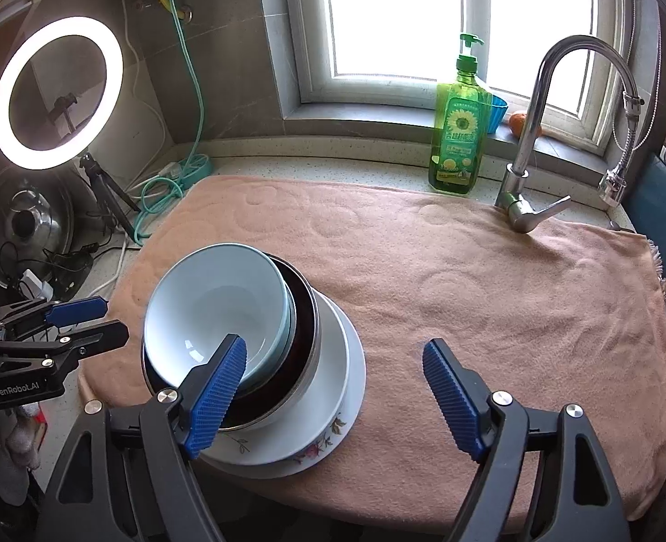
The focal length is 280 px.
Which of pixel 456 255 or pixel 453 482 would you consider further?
pixel 456 255

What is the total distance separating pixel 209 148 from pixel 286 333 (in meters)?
0.624

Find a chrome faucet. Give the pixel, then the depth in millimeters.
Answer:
(535,115), 247 millimeters

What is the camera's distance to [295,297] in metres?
0.180

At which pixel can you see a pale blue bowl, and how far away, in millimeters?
(221, 297), 196 millimeters

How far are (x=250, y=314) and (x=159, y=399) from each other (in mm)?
120

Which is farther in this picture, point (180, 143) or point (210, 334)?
point (180, 143)

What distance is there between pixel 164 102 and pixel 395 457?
0.825m

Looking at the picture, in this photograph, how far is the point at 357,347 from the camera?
238 mm

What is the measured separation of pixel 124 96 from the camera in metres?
0.417

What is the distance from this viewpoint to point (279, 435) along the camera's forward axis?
179mm

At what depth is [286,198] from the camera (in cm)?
42.0

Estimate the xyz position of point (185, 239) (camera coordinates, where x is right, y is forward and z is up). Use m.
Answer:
(-0.224, 0.384, 0.048)

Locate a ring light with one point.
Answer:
(58, 92)

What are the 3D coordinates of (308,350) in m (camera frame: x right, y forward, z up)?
(-0.015, 0.160, -0.047)

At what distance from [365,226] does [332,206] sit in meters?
0.063

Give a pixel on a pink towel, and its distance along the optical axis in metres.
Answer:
(466,297), 0.284 metres

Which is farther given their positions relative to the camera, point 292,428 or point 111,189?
point 111,189

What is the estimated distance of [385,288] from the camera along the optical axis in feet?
0.989

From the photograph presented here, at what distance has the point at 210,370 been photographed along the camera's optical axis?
0.087m

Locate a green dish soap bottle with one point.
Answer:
(460, 129)

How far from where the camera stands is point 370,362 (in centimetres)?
25.6
